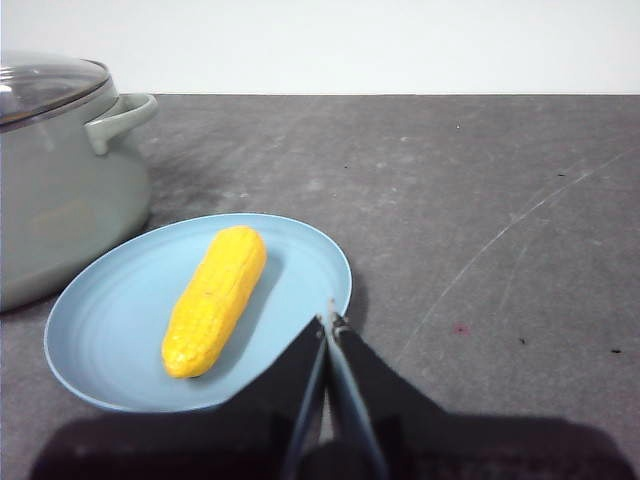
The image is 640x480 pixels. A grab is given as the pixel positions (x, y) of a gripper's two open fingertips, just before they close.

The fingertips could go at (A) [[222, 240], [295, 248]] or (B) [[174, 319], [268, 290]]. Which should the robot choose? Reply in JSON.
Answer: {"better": "B", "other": "slips"}

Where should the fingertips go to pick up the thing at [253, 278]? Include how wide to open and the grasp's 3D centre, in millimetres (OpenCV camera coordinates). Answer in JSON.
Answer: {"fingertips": [[175, 298], [275, 308]], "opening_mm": 72, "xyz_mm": [-71, 45, 309]}

